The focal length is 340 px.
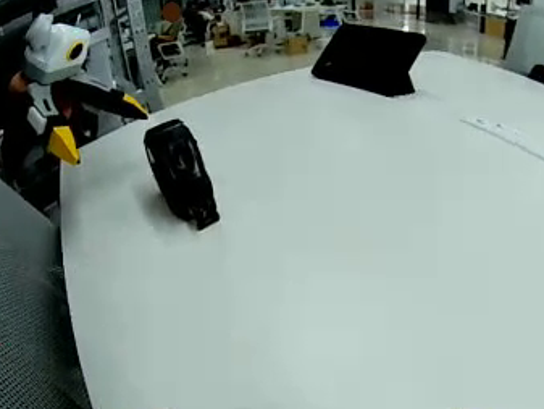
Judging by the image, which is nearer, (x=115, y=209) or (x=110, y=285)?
(x=110, y=285)

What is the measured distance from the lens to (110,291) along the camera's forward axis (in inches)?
10.27

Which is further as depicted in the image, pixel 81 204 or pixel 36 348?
pixel 81 204

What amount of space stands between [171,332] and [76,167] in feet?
1.277

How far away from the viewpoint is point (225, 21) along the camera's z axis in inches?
174.38

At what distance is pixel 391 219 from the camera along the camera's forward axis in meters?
0.291

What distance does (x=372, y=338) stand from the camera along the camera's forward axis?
0.200 meters

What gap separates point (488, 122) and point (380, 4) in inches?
221.29

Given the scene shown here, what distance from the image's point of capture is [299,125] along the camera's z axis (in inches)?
18.53

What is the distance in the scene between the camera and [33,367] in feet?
0.621

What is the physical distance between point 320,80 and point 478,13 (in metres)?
5.616

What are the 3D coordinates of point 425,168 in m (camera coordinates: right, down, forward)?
(0.170, -0.043, 0.355)

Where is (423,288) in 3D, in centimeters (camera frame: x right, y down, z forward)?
(11.0, 6.0, 22.6)

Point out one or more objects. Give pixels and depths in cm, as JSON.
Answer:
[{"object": "tape measure", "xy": [179, 172], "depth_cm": 32.0}]

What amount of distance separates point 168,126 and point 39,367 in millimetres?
253

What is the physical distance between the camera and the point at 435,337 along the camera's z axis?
192 millimetres

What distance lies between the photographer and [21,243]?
29.7 cm
